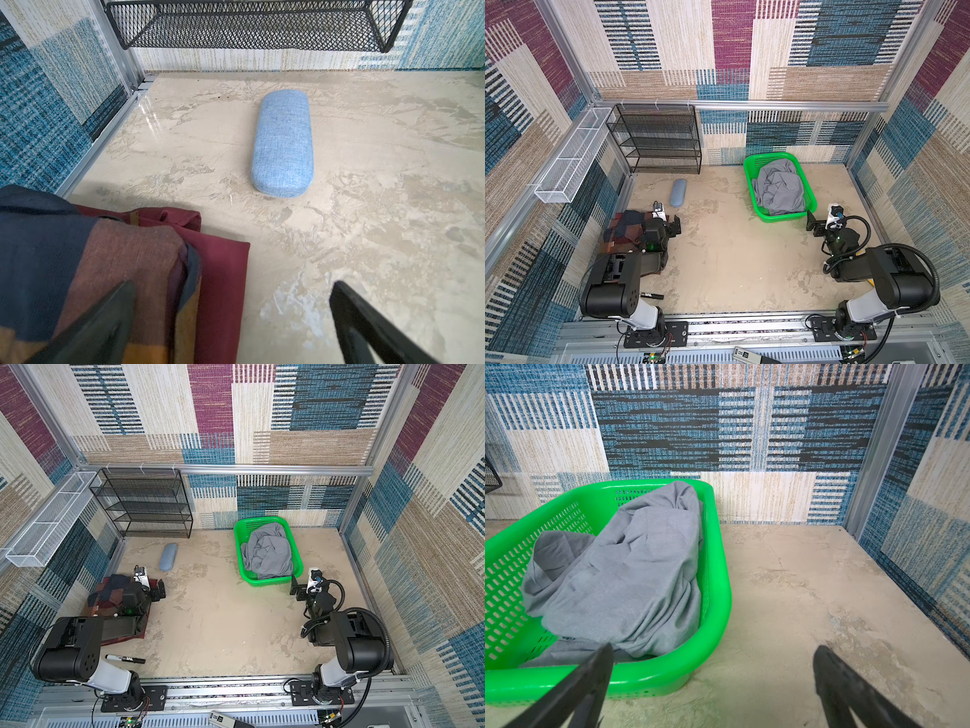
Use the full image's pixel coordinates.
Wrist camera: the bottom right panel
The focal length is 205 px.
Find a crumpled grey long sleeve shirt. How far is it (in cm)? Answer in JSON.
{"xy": [630, 578], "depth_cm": 25.4}
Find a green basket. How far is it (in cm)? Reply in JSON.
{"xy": [646, 676], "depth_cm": 12.1}
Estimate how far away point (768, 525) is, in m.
0.47
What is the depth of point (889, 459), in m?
0.39
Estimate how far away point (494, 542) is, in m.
0.23
